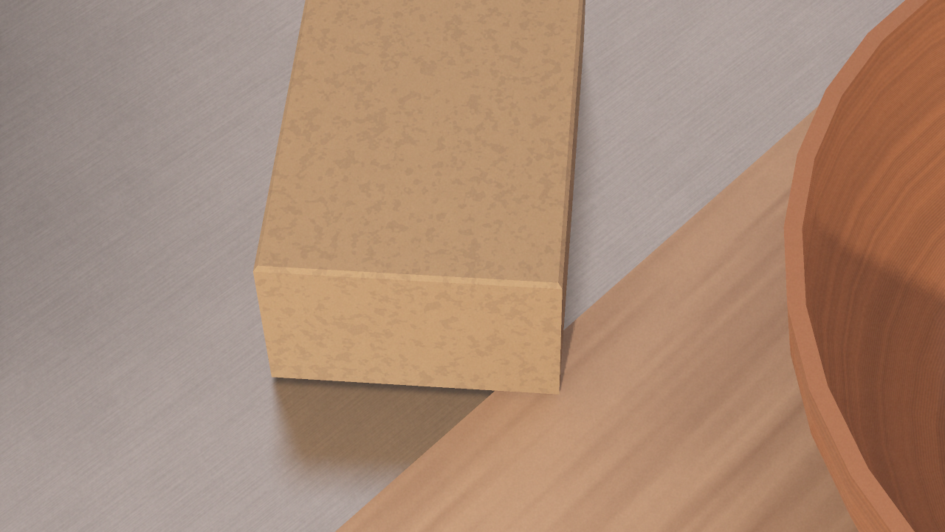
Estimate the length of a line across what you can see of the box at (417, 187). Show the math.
True size ~ 5.7 cm
Opposite edges: (271, 177), (572, 198)
Apparent size = sqrt((572 - 271)**2 + (198 - 177)**2) = 302 px
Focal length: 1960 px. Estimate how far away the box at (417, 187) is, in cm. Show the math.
Distance from the camera = focal length * true size / apparent size = 1960 * 5.7 / 302 = 37.0 cm
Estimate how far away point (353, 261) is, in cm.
35.6
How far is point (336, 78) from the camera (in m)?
0.38
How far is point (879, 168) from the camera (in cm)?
36.2
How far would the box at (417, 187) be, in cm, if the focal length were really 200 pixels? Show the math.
Distance from the camera = focal length * true size / apparent size = 200 * 5.7 / 302 = 3.8 cm
